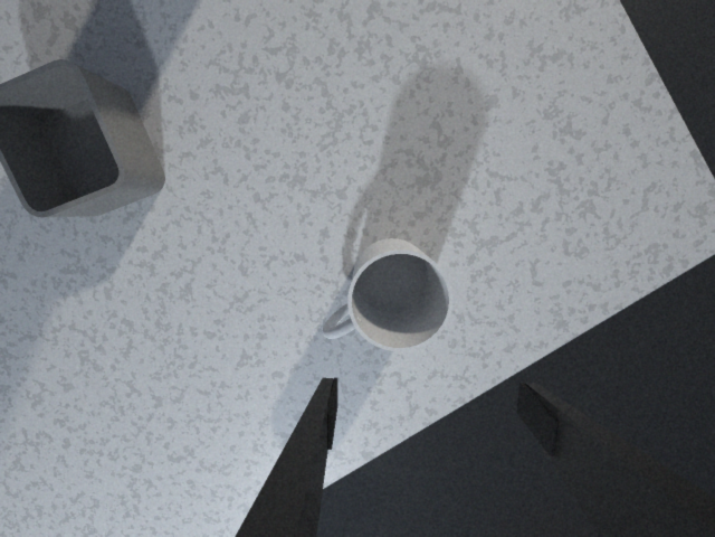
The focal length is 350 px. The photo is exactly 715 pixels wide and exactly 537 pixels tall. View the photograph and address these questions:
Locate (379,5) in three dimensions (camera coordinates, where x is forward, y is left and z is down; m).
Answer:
(0.327, -0.020, -0.246)

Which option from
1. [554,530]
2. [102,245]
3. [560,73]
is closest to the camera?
[560,73]

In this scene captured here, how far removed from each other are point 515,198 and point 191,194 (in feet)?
1.085

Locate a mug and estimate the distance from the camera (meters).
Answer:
(394, 298), 0.370 meters

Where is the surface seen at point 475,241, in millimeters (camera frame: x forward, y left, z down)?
(361, -121, -28)

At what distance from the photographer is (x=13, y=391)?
1.333 ft

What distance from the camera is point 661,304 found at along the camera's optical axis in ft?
3.295

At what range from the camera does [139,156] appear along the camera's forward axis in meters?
0.326

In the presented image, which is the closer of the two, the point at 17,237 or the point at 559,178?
the point at 559,178

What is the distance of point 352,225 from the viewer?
363mm

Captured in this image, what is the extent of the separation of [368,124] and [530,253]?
0.210 m

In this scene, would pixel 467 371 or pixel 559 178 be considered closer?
pixel 559 178

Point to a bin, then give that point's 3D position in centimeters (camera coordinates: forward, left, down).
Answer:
(73, 144), at (35.4, 28.7, -12.5)

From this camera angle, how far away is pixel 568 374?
3.438ft

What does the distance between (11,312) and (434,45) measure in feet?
1.735

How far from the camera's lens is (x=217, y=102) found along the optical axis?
1.136 ft

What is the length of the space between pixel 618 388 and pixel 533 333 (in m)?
0.944

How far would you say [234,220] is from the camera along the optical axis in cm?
36.5

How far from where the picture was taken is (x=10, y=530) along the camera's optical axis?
1.441ft
